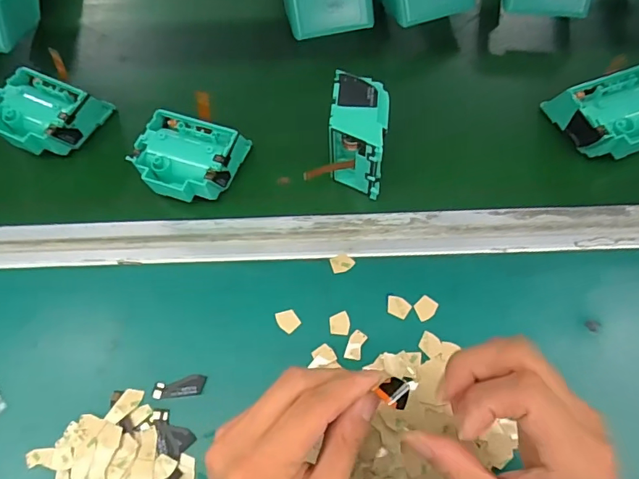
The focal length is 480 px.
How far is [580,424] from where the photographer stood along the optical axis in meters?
0.21

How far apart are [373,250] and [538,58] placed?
10.32 inches

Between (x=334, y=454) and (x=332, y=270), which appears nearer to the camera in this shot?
(x=334, y=454)

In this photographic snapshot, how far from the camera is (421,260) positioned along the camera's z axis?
14.41 inches

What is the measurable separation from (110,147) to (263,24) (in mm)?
213

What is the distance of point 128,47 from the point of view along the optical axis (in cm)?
50.2

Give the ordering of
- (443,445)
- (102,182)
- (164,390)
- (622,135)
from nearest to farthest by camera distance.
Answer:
(443,445), (164,390), (622,135), (102,182)

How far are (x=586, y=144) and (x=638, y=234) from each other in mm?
81

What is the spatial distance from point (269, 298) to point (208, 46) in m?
0.30

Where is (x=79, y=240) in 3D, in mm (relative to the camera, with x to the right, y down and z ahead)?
(-196, 1, 388)

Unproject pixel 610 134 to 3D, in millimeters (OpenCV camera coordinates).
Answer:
(225, -81, 368)

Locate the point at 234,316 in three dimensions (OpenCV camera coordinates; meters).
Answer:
(-0.063, 0.058, 0.353)

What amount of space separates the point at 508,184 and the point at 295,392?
0.32m

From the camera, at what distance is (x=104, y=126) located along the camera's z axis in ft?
1.47

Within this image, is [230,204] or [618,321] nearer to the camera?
[618,321]

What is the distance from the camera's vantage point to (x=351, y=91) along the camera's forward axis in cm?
35.4

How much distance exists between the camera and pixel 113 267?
37.7 cm

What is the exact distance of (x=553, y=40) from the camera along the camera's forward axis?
474mm

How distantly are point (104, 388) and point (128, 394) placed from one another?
0.02 meters

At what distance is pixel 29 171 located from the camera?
432 mm

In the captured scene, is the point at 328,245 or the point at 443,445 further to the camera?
the point at 328,245

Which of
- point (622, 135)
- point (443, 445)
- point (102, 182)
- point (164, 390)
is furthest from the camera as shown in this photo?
point (102, 182)

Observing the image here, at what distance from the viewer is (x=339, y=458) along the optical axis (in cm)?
23.0
